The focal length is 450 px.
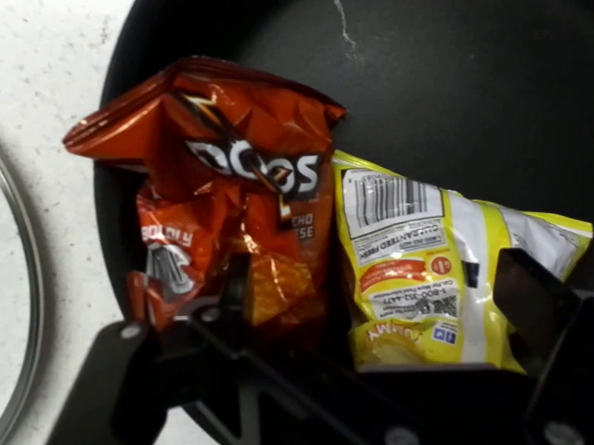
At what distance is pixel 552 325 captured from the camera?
0.123 metres

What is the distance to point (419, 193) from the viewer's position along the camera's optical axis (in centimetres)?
19.7

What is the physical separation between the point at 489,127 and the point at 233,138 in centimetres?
13.5

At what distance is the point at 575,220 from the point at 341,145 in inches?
4.72

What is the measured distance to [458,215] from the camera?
0.603 ft

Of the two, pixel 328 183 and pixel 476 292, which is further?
pixel 328 183

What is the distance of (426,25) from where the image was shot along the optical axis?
219 millimetres

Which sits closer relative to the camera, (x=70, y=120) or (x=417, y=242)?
(x=417, y=242)

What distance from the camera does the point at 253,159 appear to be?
0.166 meters

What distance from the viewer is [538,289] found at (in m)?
0.131

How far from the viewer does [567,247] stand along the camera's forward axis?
0.205 meters

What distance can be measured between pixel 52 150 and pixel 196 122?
0.383 feet

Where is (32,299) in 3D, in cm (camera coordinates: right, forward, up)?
(-13.5, 22.9, -3.9)

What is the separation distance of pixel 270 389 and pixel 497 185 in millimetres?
184

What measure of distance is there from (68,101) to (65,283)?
96 millimetres

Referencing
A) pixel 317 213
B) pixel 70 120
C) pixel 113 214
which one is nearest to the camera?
pixel 113 214

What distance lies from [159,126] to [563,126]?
19.2cm

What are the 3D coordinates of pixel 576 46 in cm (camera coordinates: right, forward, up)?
(13.3, 21.6, 8.4)

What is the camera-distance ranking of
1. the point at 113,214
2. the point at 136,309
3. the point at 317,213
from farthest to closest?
1. the point at 317,213
2. the point at 113,214
3. the point at 136,309

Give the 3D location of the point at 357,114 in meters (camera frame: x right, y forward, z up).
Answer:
(0.030, 0.225, 0.054)

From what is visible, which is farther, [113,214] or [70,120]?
[70,120]

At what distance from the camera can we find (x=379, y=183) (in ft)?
0.678

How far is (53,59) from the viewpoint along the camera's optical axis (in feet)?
0.736
